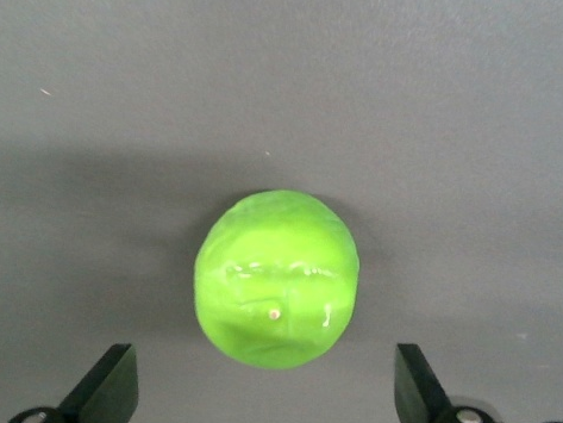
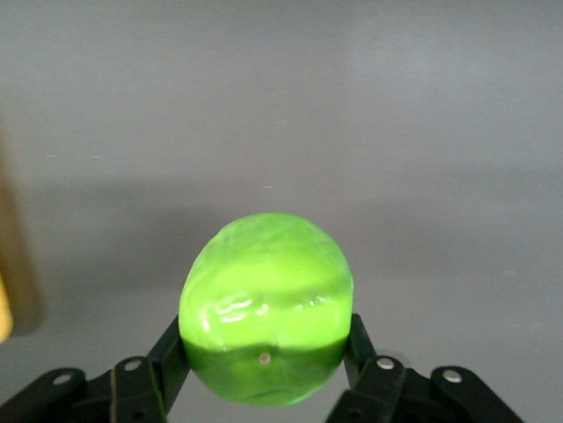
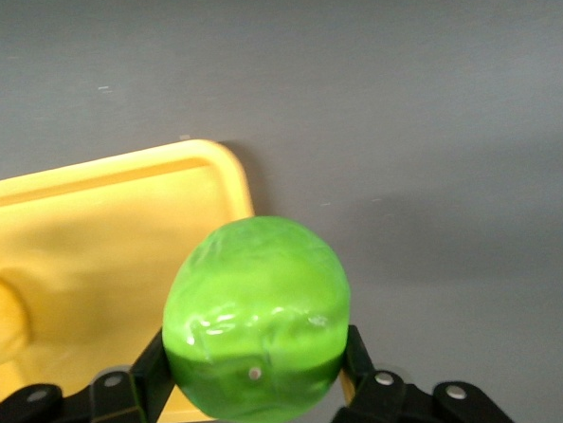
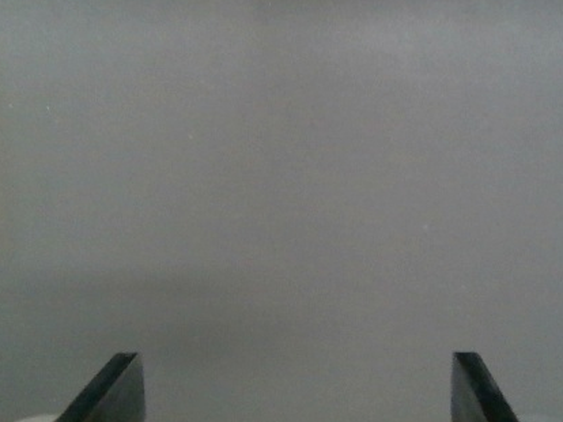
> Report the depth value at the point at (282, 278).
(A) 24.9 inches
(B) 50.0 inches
(A) 24.9 inches
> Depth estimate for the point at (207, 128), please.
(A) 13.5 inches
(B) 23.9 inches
(B) 23.9 inches
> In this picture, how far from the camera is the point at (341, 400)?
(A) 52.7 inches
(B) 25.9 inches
(B) 25.9 inches
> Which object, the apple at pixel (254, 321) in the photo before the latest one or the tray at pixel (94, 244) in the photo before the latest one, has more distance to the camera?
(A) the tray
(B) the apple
(A) the tray
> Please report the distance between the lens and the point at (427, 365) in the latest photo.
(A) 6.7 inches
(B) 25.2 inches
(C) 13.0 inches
(B) 25.2 inches
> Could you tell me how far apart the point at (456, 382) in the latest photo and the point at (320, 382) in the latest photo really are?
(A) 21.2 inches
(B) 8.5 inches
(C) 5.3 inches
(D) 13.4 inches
(A) 21.2 inches
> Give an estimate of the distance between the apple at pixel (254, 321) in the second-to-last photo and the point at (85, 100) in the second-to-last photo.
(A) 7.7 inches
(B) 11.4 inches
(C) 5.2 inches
(B) 11.4 inches
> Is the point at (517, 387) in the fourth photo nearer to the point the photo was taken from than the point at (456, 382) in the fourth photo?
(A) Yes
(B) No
(B) No
